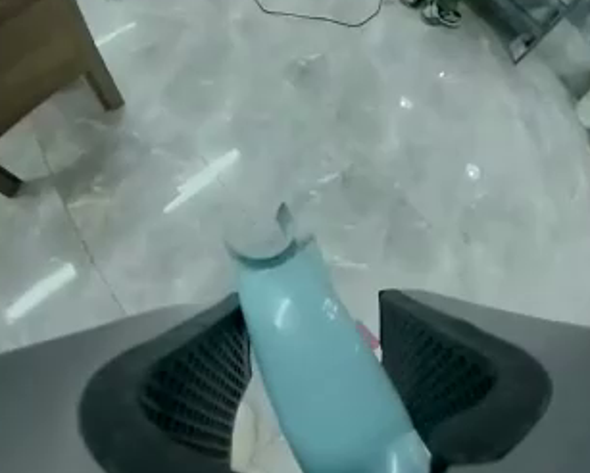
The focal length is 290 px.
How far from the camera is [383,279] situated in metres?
0.79

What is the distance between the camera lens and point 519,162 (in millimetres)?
960

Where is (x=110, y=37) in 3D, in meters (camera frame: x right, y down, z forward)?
(-0.682, -0.665, 0.780)

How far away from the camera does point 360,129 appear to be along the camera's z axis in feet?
2.84

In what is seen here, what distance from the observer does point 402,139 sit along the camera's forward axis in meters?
0.89

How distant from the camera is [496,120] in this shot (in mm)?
987

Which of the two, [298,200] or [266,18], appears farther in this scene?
[266,18]

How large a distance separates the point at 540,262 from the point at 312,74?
1.07 m

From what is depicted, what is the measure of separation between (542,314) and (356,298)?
70.7 centimetres

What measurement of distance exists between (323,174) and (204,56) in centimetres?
57.0

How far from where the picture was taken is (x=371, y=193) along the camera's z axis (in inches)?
32.64

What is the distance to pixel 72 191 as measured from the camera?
69.1cm

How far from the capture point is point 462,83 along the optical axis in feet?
3.28

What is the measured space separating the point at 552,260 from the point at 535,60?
1.21 m

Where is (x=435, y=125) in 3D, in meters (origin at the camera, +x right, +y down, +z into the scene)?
(0.510, -0.381, 0.923)

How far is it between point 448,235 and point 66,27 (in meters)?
1.14

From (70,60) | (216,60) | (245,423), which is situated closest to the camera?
(70,60)

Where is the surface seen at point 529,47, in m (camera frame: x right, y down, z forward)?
(1.282, -0.944, 1.059)

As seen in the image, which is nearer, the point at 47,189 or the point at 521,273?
the point at 47,189

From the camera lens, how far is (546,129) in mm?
1038

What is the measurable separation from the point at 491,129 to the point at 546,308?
71.4 centimetres

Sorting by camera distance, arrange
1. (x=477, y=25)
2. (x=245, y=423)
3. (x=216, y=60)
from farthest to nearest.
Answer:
(x=477, y=25)
(x=216, y=60)
(x=245, y=423)
